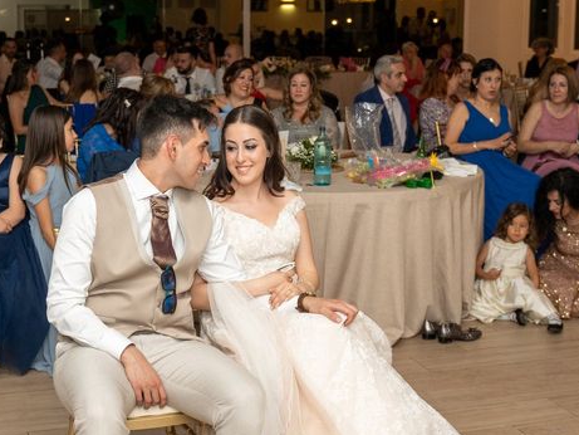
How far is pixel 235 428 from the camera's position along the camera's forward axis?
10.1 feet

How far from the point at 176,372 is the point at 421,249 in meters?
2.47

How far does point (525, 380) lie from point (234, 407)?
224 centimetres

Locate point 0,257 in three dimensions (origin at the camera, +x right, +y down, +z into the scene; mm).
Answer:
(-1281, 176, 4895)

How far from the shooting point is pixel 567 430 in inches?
172

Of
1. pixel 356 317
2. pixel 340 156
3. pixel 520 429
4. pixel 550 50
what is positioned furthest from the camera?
pixel 550 50

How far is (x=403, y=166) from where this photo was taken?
546cm

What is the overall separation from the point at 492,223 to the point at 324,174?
57.1 inches

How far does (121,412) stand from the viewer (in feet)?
9.82

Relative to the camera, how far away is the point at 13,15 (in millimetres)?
15017

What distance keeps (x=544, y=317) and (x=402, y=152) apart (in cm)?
146

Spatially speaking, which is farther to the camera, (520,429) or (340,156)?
(340,156)

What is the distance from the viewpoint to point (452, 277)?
5.58 metres

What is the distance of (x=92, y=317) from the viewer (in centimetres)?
319

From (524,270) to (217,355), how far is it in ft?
10.4

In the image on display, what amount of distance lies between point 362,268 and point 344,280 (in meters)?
0.11

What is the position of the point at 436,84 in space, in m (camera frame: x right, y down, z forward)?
(1.16, -1.04, 8.83)

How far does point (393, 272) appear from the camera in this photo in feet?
17.6

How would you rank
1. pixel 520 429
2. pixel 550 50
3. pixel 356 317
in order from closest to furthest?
pixel 356 317, pixel 520 429, pixel 550 50

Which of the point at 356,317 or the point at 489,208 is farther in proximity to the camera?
the point at 489,208

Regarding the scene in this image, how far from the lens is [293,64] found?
9354 mm

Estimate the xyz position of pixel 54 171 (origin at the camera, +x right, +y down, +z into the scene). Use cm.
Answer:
(-106, -21, 500)

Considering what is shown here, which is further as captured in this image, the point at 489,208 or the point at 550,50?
the point at 550,50
